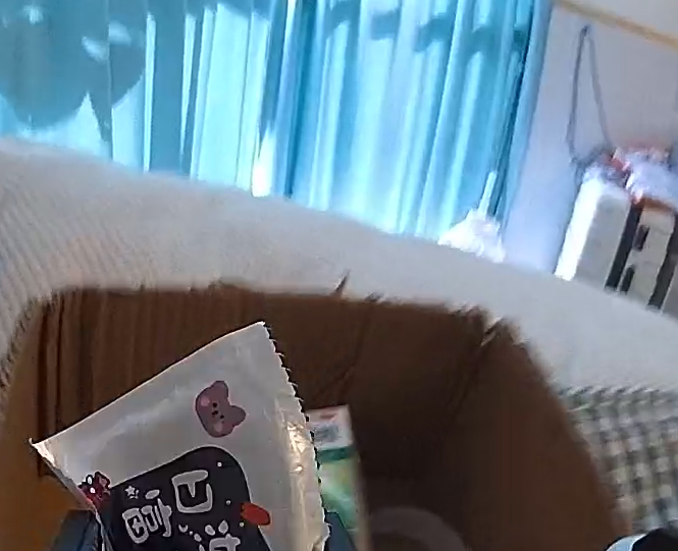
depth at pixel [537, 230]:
2.181 metres
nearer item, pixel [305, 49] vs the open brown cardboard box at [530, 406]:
The open brown cardboard box at [530, 406]
